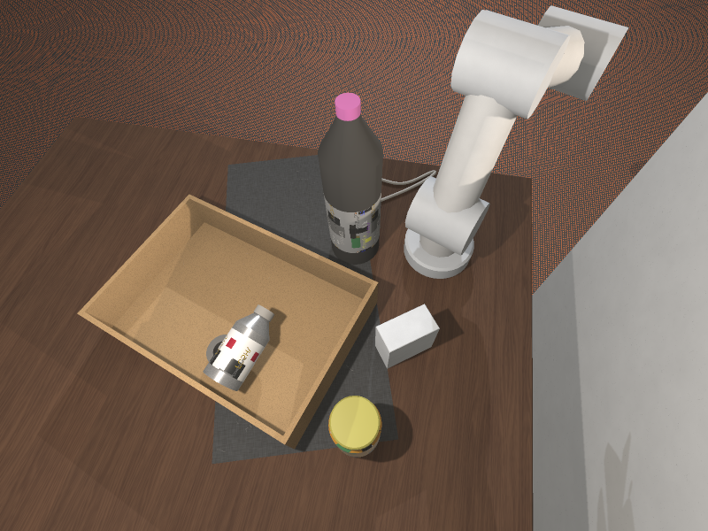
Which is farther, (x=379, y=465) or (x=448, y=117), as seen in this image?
(x=448, y=117)

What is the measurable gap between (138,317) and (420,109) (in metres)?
1.755

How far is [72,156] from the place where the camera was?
865 mm

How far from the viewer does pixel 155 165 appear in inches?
33.20

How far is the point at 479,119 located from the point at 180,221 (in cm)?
52.4

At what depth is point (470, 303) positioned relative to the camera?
2.174 feet

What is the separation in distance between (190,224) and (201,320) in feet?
0.618

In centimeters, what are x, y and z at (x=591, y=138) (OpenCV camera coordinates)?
(113.2, -60.5, 186.6)

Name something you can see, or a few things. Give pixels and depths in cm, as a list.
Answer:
- jar (355,426): 47.5 cm
- box (405,335): 54.8 cm
- bottle (351,182): 51.5 cm

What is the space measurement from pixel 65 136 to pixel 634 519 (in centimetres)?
131.1

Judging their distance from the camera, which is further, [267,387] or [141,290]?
[141,290]

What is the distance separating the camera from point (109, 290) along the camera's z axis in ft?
2.041

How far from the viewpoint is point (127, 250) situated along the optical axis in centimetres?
73.8

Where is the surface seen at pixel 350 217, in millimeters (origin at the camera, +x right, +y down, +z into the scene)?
(-5, -72, 582)

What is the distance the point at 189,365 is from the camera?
0.623 m

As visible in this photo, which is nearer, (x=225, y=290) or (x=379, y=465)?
(x=379, y=465)

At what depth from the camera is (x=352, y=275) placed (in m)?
0.612

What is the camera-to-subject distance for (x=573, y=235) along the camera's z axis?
5.264ft
